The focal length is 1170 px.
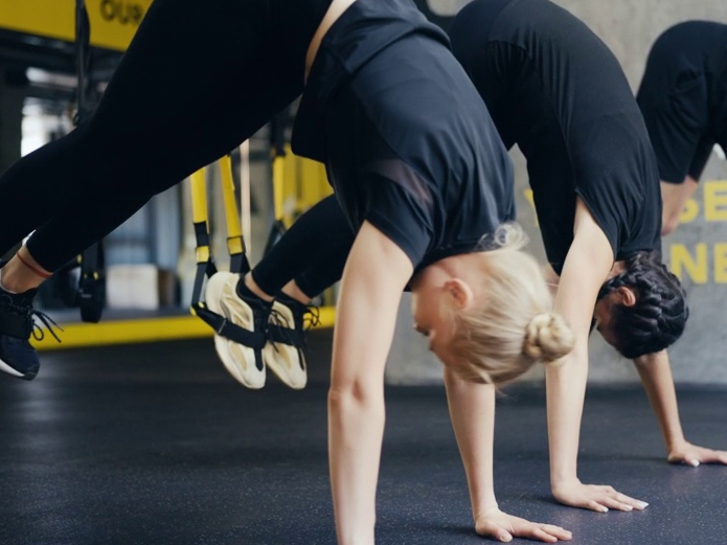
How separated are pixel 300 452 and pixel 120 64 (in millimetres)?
1621

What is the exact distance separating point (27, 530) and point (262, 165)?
371 inches

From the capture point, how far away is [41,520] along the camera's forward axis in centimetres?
253

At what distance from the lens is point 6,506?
270 centimetres

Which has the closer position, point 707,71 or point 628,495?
point 628,495

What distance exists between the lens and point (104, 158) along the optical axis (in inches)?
85.2

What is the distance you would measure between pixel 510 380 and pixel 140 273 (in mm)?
9322

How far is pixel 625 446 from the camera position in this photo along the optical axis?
344cm

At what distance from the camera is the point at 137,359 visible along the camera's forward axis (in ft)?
25.8

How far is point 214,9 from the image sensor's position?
2.01 m

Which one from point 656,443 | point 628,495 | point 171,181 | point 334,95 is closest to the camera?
point 334,95

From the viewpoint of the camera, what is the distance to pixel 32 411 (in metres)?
4.75

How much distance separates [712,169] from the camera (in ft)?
16.5

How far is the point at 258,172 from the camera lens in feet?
38.8

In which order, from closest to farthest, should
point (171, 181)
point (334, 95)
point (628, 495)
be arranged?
point (334, 95) < point (171, 181) < point (628, 495)

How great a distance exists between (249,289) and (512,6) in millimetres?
995

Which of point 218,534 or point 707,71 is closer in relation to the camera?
point 218,534

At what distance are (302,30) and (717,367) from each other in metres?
3.52

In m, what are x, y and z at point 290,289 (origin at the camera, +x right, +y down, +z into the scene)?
(-0.19, 0.04, 3.14)

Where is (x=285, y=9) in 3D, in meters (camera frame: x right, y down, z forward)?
(-0.13, -0.44, 1.98)

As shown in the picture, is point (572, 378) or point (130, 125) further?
point (572, 378)

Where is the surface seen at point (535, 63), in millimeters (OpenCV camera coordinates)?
(423, -515, 2874)

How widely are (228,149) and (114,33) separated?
765 centimetres
